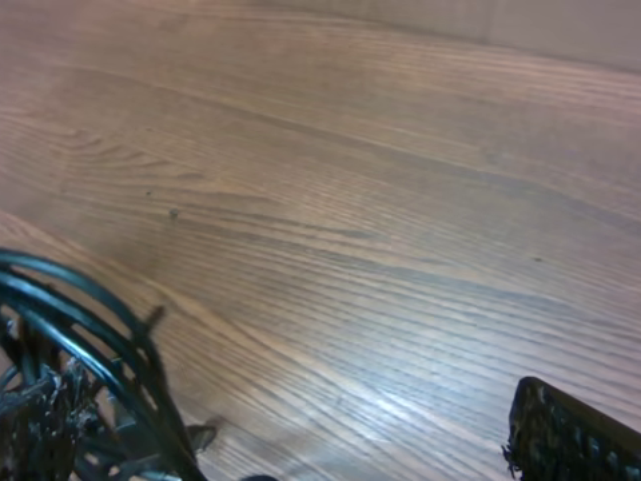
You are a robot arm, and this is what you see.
Depth-wise, which is further back, the spot at (x=445, y=128) or the spot at (x=409, y=426)?
A: the spot at (x=409, y=426)
B: the spot at (x=445, y=128)
Answer: B
Depth-wise, which is further back, the spot at (x=238, y=78) or the spot at (x=407, y=194)?
A: the spot at (x=407, y=194)
B: the spot at (x=238, y=78)
Answer: B
Depth-wise, which is further back, the spot at (x=520, y=35) or the spot at (x=529, y=230)?
A: the spot at (x=520, y=35)
B: the spot at (x=529, y=230)
Answer: A
How much distance separates the camera from the spot at (x=247, y=373)?
A: 161 centimeters
B: 98 centimeters
C: 36 centimeters
D: 59 centimeters
Answer: C
